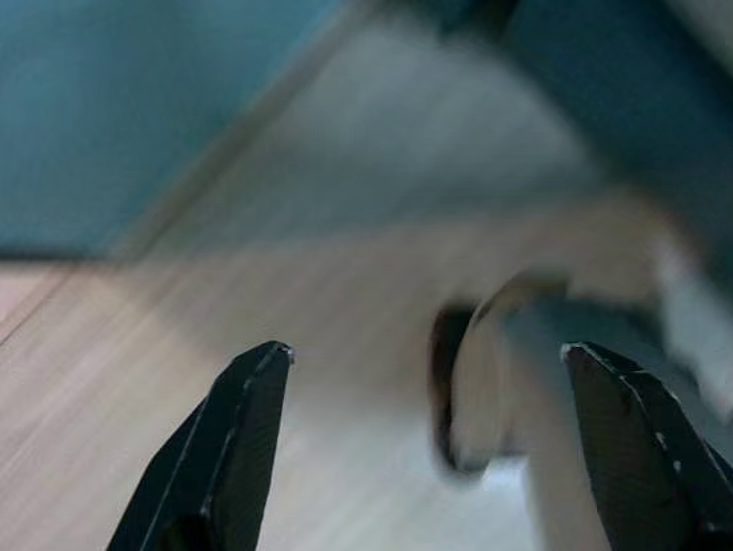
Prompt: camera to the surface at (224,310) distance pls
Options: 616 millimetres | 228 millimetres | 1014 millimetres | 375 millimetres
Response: 616 millimetres

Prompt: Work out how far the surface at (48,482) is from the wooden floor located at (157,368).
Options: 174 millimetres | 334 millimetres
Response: 174 millimetres

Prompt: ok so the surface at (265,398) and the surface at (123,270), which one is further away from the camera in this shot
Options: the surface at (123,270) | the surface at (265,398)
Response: the surface at (123,270)

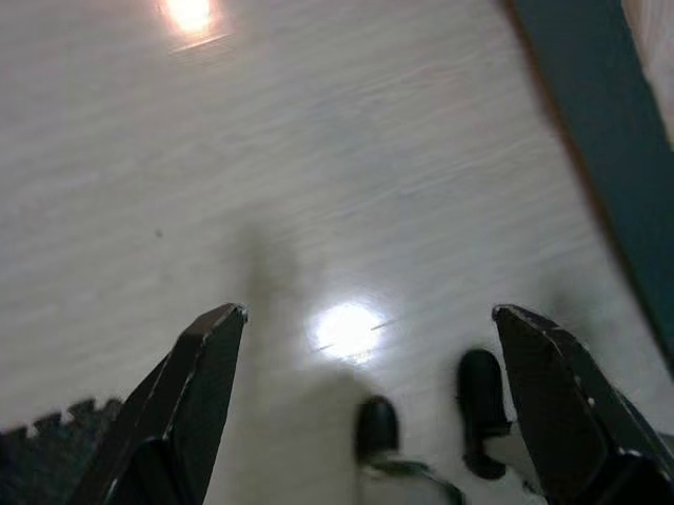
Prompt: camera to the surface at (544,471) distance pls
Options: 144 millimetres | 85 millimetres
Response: 85 millimetres

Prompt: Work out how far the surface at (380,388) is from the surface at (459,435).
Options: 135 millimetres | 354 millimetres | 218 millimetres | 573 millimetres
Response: 135 millimetres

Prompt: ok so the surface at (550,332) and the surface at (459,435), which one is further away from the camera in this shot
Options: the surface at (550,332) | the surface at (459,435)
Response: the surface at (459,435)

